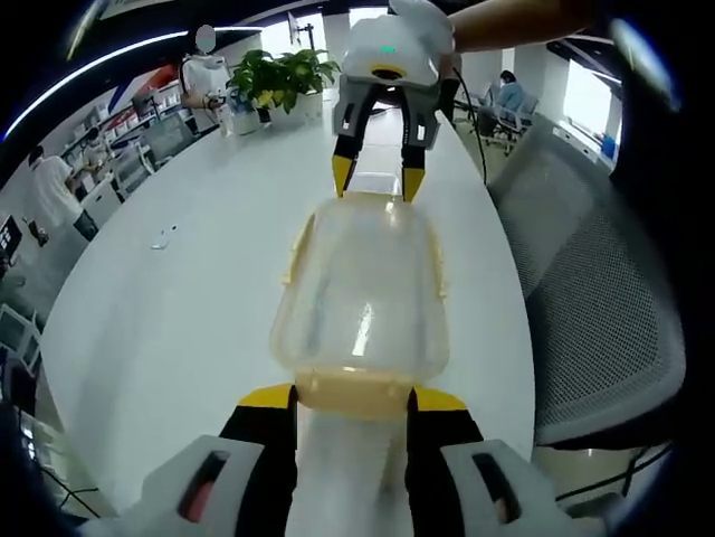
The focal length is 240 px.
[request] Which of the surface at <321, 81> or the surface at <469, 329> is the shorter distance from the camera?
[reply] The surface at <469, 329>
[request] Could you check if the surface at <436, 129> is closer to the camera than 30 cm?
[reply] Yep
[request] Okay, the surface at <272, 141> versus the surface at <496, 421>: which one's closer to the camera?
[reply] The surface at <496, 421>
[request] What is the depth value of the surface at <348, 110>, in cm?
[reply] About 18.7 cm
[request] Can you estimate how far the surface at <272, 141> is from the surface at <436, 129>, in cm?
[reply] About 62.0 cm
